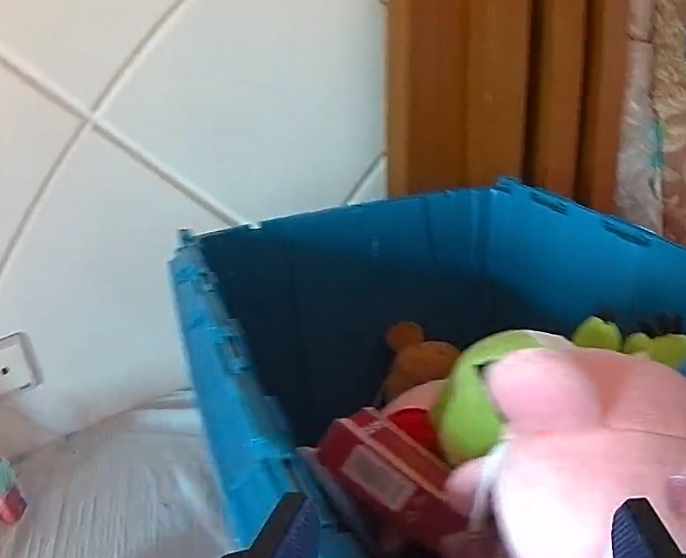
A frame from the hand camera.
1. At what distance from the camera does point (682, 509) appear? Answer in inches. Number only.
5.2
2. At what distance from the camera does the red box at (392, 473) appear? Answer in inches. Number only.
8.7
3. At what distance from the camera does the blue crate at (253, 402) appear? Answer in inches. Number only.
9.5
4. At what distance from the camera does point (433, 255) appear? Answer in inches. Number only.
24.6
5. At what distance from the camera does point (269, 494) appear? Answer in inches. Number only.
7.6
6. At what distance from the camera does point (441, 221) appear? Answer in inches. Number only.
24.5
